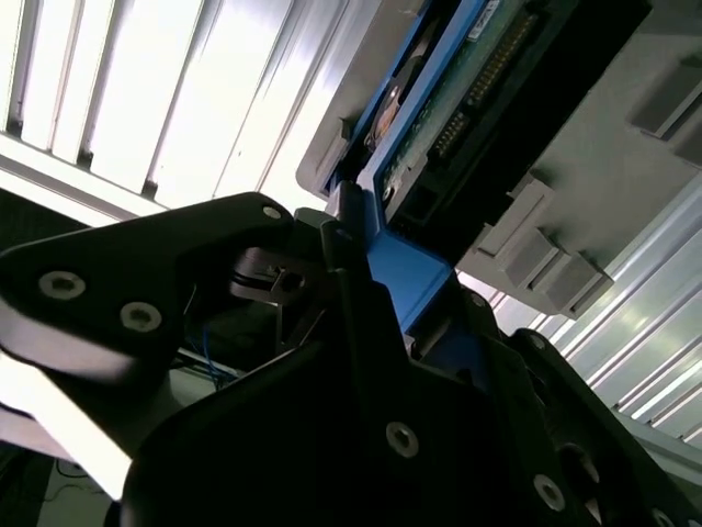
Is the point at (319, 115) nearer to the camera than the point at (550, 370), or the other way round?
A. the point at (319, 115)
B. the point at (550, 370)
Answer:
B.
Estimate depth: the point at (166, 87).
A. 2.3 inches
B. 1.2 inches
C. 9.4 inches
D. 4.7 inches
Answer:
C.
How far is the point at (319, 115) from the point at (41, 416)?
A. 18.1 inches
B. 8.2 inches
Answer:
B.
